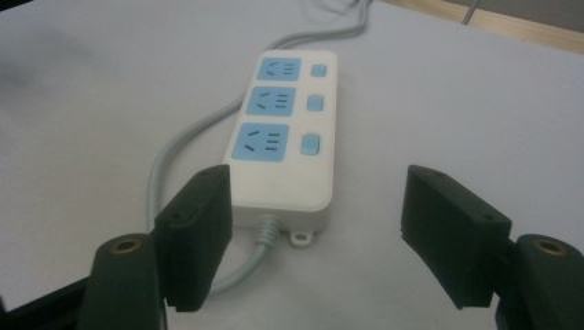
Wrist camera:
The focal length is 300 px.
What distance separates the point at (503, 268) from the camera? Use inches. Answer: 2.6 inches
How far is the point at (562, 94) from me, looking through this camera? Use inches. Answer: 10.2 inches
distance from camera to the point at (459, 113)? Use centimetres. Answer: 24.9 centimetres
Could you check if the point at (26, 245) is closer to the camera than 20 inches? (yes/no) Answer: yes
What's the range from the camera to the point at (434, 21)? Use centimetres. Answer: 34.6 centimetres
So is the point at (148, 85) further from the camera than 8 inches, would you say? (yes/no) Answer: yes
